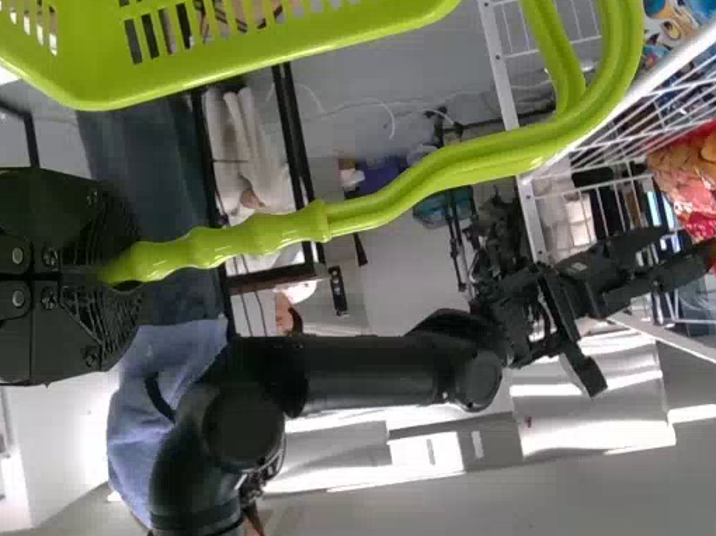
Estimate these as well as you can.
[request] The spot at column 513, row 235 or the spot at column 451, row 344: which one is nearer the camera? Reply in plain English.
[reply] Looking at the spot at column 513, row 235 and the spot at column 451, row 344, what sits nearer the lens is the spot at column 451, row 344.
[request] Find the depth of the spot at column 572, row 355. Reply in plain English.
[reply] The spot at column 572, row 355 is at a depth of 67 centimeters.
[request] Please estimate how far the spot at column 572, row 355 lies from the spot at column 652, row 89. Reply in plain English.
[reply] The vector from the spot at column 572, row 355 to the spot at column 652, row 89 has a length of 36 centimeters.
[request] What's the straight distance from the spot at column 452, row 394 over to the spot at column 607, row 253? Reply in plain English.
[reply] The spot at column 452, row 394 and the spot at column 607, row 253 are 25 centimeters apart.
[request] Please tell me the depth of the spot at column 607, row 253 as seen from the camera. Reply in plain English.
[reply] The range from the camera to the spot at column 607, row 253 is 65 centimeters.
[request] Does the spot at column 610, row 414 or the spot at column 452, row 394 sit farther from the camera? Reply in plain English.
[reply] Given the spot at column 610, row 414 and the spot at column 452, row 394, the farther one from the lens is the spot at column 610, row 414.
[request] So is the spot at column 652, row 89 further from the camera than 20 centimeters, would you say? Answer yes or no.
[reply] Yes.
